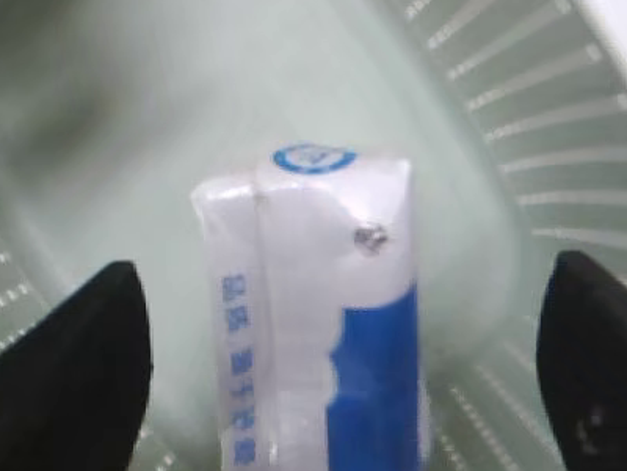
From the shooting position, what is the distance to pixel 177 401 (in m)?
0.29

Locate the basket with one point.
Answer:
(605, 222)

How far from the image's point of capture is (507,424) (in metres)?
0.27

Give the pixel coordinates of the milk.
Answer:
[315, 355]

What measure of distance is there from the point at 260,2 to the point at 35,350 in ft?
0.66

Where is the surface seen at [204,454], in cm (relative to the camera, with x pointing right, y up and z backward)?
(-3.8, -7.7, -28.7)

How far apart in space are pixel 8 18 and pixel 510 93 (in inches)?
6.93

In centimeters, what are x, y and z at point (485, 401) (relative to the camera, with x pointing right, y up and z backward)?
(6.2, -5.9, -28.3)

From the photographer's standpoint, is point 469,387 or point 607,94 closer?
point 607,94

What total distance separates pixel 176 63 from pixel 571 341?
201mm

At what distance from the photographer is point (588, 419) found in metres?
0.10

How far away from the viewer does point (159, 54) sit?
27.3 cm

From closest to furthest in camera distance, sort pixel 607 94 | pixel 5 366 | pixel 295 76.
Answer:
pixel 5 366 → pixel 607 94 → pixel 295 76

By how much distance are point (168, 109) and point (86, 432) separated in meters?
0.19

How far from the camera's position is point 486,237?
280mm

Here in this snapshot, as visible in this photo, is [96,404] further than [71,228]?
No

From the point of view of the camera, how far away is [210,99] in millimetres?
273

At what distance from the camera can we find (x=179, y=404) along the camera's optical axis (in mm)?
286

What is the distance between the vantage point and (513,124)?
264 millimetres
